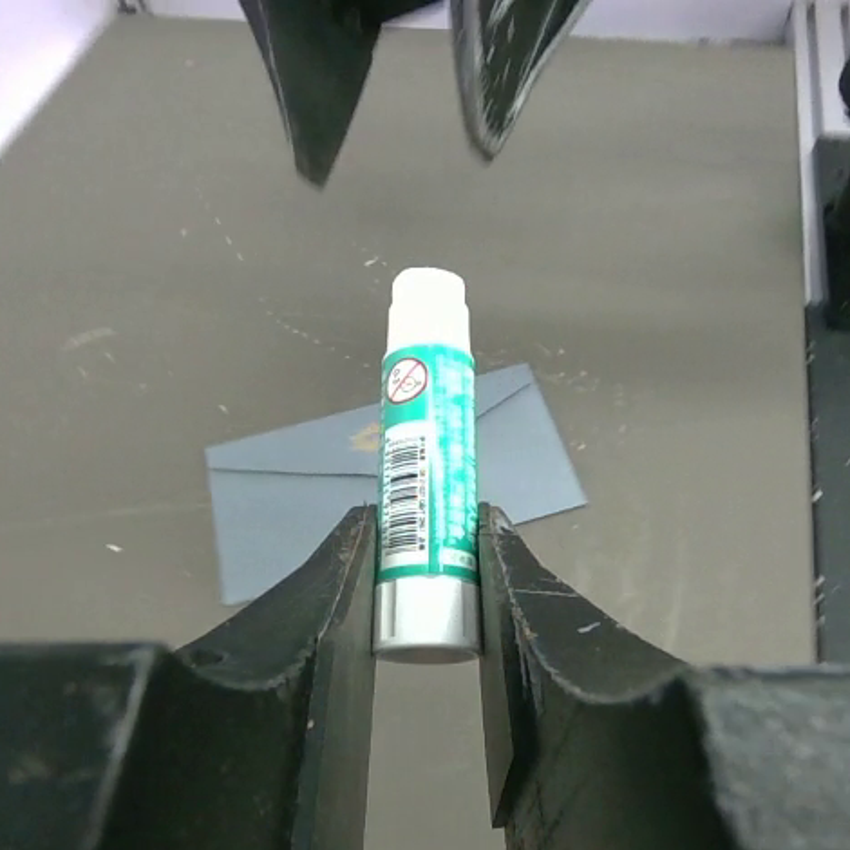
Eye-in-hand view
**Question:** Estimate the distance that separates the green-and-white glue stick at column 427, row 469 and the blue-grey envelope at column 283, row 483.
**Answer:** 33.2 centimeters

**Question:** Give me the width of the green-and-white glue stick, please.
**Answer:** 1.8 centimeters

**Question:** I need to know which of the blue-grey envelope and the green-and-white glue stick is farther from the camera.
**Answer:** the blue-grey envelope

